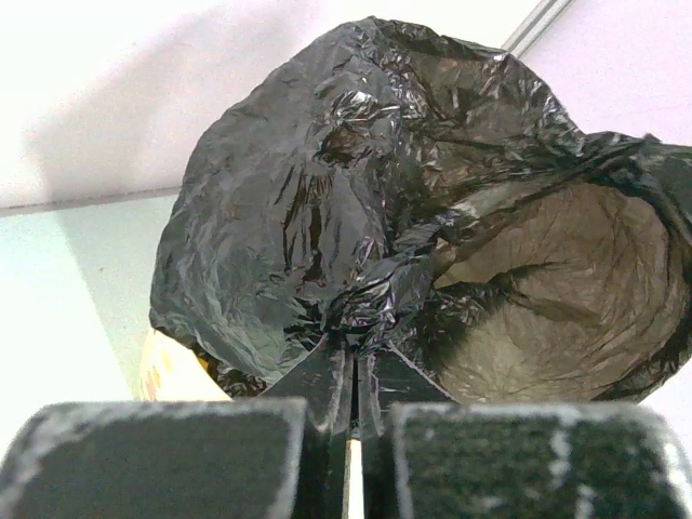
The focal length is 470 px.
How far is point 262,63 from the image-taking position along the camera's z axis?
1.734 feet

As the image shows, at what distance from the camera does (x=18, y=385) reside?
17.66 inches

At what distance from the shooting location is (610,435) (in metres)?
0.03

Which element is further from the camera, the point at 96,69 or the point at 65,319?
the point at 65,319

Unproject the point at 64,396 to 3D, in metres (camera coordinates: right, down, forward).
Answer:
(-0.275, 0.134, 0.461)

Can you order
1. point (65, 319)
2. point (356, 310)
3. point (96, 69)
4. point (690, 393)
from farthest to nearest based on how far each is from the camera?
point (690, 393)
point (65, 319)
point (96, 69)
point (356, 310)

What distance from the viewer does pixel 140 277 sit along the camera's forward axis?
55.6cm

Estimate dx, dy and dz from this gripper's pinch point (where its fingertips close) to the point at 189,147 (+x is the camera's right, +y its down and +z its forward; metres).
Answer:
(-0.201, -0.160, 0.445)

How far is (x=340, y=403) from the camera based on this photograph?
0.07m

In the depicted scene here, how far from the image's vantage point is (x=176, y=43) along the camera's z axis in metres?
0.45

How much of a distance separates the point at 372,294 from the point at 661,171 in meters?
0.24

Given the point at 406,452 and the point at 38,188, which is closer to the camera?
the point at 406,452

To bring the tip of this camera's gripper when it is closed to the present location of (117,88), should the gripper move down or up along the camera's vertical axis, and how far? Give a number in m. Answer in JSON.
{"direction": "up", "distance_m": 0.187}

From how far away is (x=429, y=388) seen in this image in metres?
0.08

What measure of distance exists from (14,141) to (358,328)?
489 millimetres

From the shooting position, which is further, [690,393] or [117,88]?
[690,393]

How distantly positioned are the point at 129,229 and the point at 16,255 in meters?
0.12

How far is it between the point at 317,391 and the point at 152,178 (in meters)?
0.60

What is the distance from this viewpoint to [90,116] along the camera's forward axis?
0.48 m

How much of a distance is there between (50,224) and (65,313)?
111 millimetres

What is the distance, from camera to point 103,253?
1.802ft

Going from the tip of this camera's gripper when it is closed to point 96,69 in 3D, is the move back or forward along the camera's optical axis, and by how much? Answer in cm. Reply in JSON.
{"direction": "forward", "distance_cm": 28.5}

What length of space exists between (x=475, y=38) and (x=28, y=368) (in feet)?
2.34

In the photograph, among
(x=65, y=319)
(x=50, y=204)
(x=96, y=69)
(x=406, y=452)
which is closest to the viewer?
(x=406, y=452)

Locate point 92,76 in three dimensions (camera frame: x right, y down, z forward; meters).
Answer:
(-0.235, -0.170, 0.438)

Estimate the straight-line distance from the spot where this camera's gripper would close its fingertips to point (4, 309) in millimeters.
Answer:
475

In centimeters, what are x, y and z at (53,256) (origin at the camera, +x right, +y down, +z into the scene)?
(-32.2, -0.3, 52.2)
